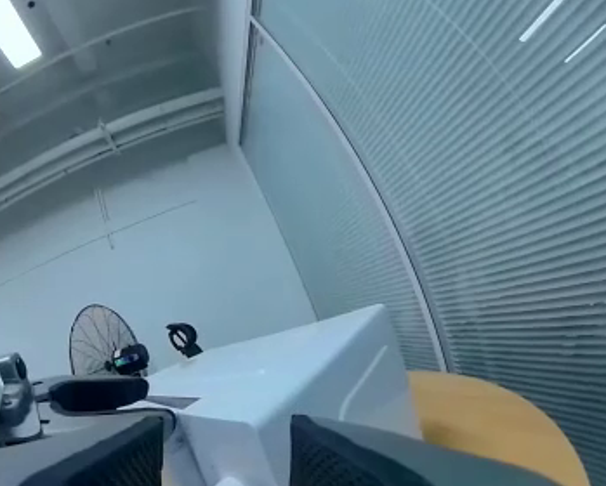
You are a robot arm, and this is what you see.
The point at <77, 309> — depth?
That's 1586 mm.
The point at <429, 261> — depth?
That's 877 mm.
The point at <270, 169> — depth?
That's 1782 mm.
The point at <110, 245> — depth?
That's 1836 mm.
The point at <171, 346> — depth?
That's 1706 mm.
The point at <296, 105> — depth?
That's 1230 mm.
